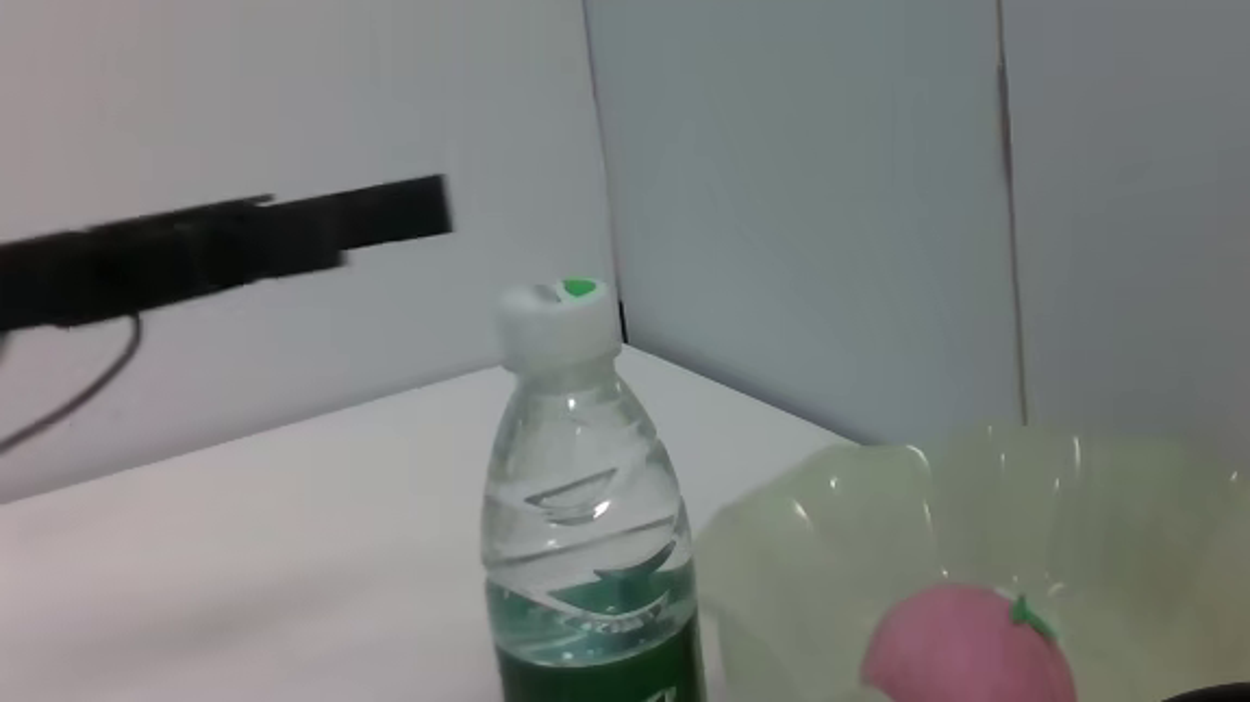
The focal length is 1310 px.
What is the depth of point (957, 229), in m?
0.600
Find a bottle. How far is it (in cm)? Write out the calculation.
Pixel: (588, 533)
Endpoints: (484, 503), (677, 486)
Span in pixels = sqrt((677 - 484)**2 + (503 - 486)**2) = 194 px
Physical span ~ 5.3 cm
Distance from the camera = focal length * physical span / span in pixels = 1310 * 5.3 / 194 = 35.8 cm
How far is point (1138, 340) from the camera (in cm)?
52.1
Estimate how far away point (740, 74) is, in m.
0.731
